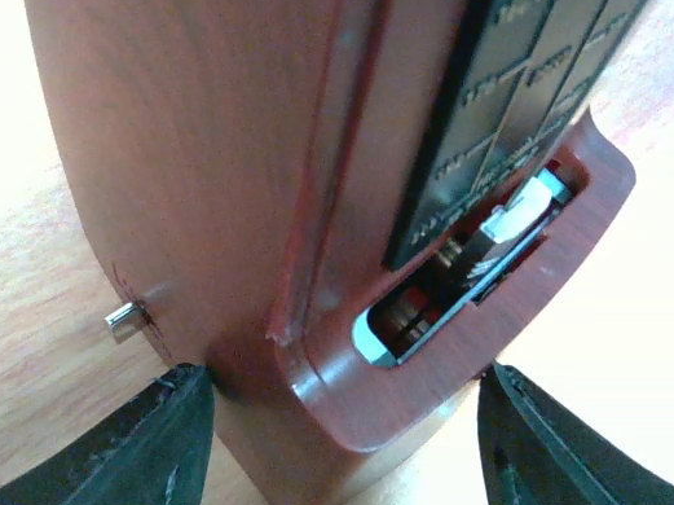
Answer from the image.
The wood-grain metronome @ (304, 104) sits 6.8 cm from the gripper's fingertips.
